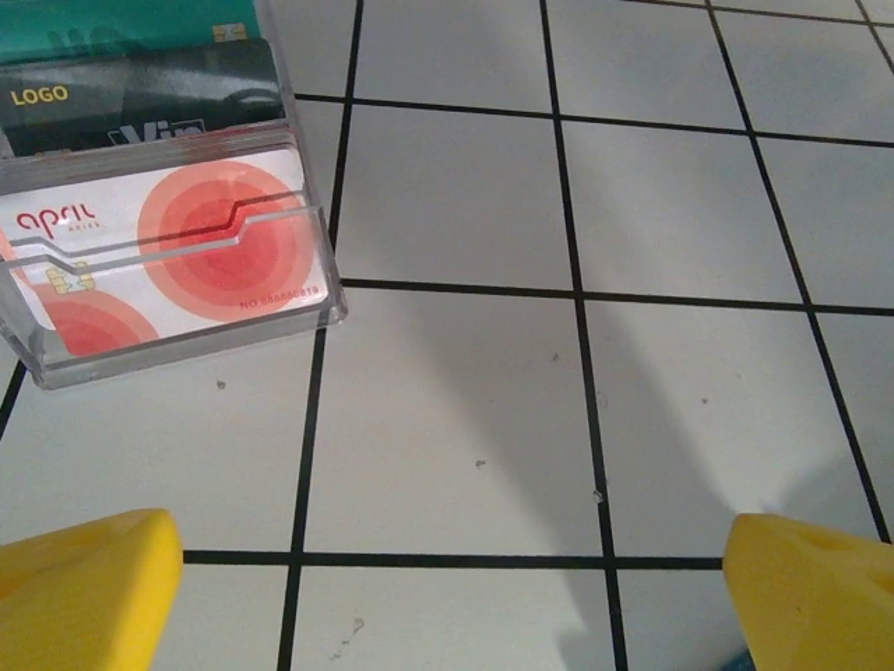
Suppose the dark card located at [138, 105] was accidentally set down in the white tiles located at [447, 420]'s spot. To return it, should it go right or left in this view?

Left

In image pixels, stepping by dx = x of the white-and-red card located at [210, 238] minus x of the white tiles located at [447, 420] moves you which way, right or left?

Left

